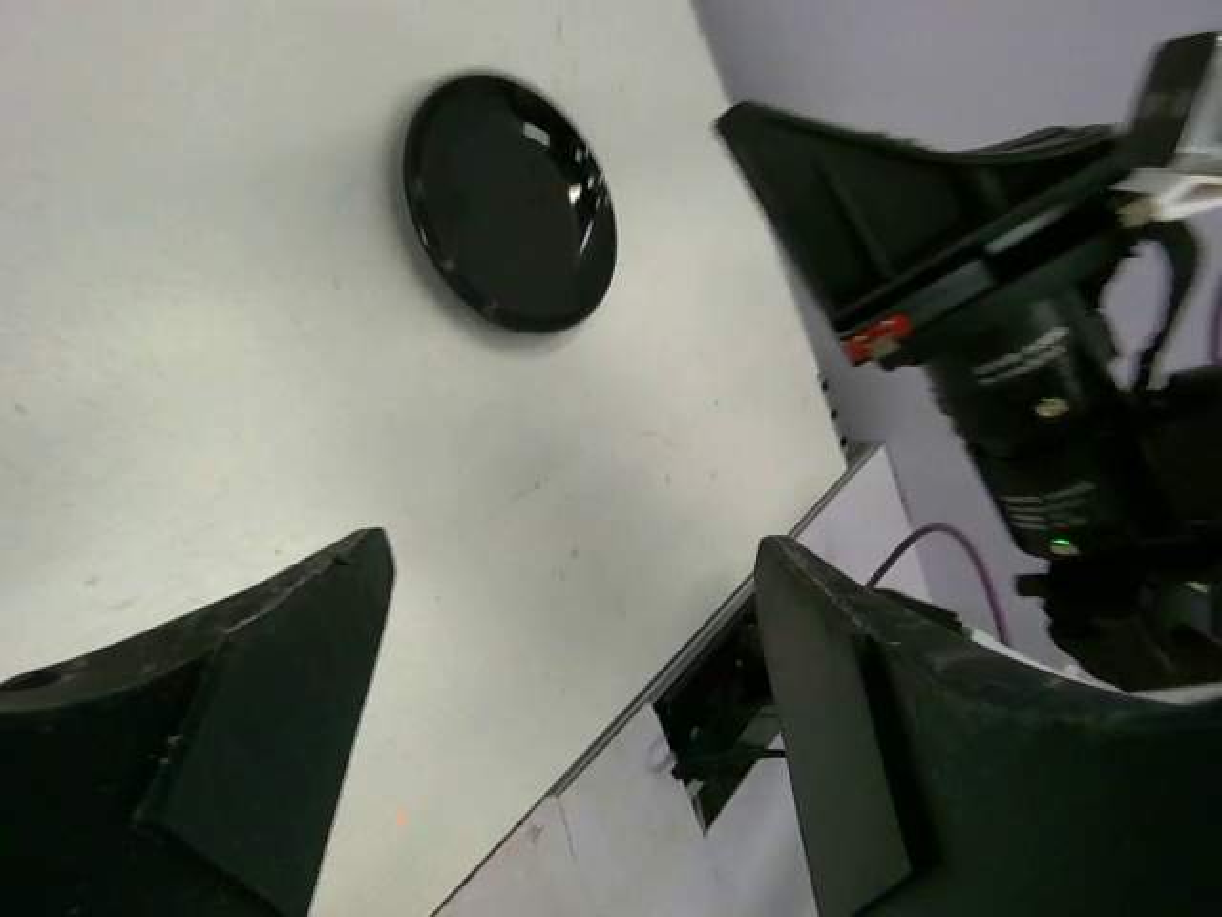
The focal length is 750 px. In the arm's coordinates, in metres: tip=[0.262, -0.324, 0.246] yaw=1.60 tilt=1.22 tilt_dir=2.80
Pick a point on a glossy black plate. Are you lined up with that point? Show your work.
Glossy black plate: pixel (510, 201)
Where the gripper would land if it went straight down: (198, 575)
Error right in the picture ≈ 0.143 m
Error up in the picture ≈ 0.218 m
Picture right, in the arm's axes = (cos(yaw), sin(yaw)) = (cos(1.60), sin(1.60)) = (-0.029, 1.000)
Picture up, in the arm's axes = (-sin(yaw), cos(yaw)) = (-1.000, -0.029)
Move = error right × picture right + error up × picture up = 0.143 × (-0.029, 1.000) + 0.218 × (-1.000, -0.029) = (-0.222, 0.137) m
Goal = tip + move = (0.262, -0.324) + (-0.222, 0.137) = (0.040, -0.187) m
Distance to move = √((-0.222)² + 0.137²) = 0.261 m
Lined up (within 0.02 m)? 0.261 ≥ 0.02, so no
